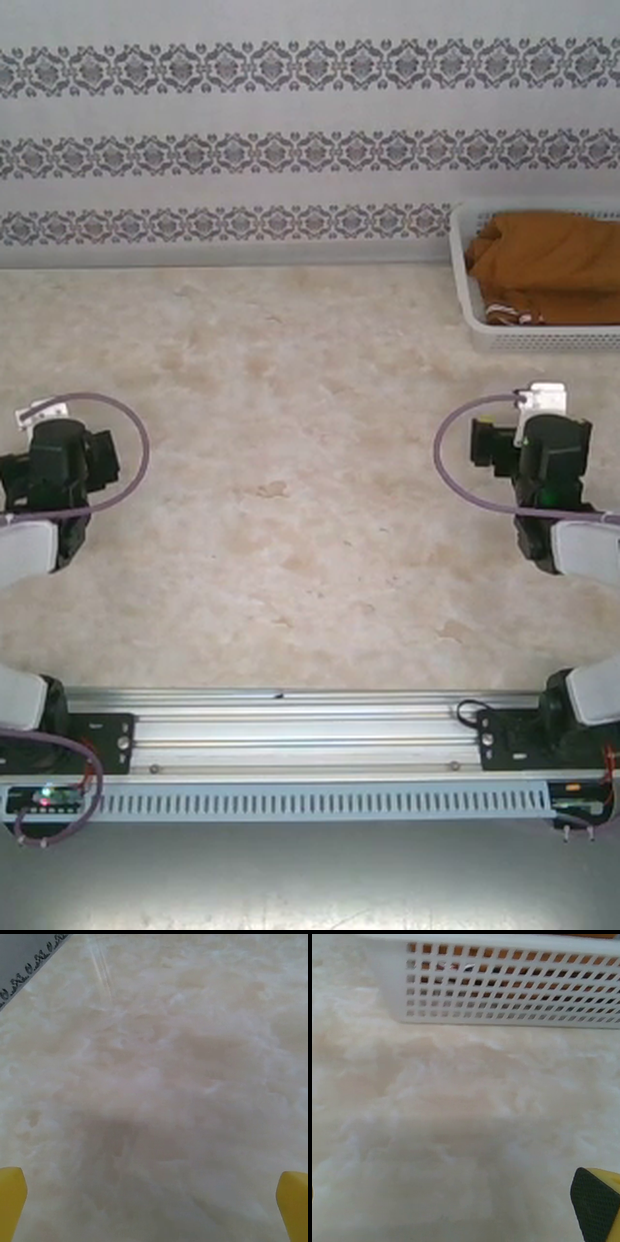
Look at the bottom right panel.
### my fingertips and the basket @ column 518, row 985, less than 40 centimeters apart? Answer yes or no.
yes

